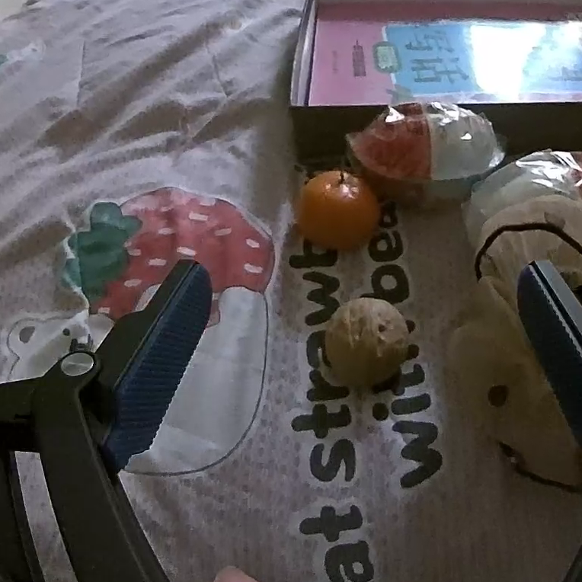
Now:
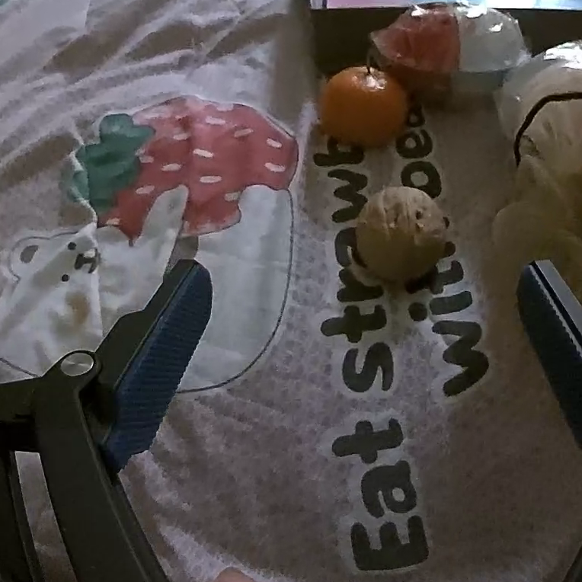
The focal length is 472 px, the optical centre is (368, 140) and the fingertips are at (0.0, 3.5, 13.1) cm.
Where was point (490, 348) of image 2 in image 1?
[445, 447]
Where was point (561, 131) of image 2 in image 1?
[520, 253]
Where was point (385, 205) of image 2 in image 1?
[351, 318]
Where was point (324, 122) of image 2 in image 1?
[301, 223]
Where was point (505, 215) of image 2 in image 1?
[461, 335]
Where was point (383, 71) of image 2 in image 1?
[357, 176]
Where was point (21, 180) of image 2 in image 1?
[17, 264]
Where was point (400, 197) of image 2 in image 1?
[365, 311]
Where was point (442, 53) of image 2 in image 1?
[414, 163]
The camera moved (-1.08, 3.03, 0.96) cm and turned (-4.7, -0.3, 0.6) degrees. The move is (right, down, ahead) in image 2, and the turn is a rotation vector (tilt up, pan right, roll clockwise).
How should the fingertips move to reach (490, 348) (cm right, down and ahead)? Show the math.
Same point in image 1: (445, 447)
Lens distortion: too large to triangulate
Estimated depth ≈ 14.3 cm
Right of the camera ≈ 4.1 cm
Down from the camera ≈ 6.9 cm
Offset = (right, down, depth) - fingertips = (4.1, 6.9, 14.3) - (0.0, 3.5, 13.1) = (4.1, 3.4, 1.2) cm
Between the fingers? no
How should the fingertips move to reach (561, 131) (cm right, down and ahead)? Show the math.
Same point in image 1: (520, 253)
Lens distortion: too large to triangulate
Estimated depth ≈ 14.7 cm
Right of the camera ≈ 6.4 cm
Down from the camera ≈ -0.3 cm
Offset = (right, down, depth) - fingertips = (6.4, -0.3, 14.7) - (0.0, 3.5, 13.1) = (6.4, -3.8, 1.6) cm
Between the fingers? no
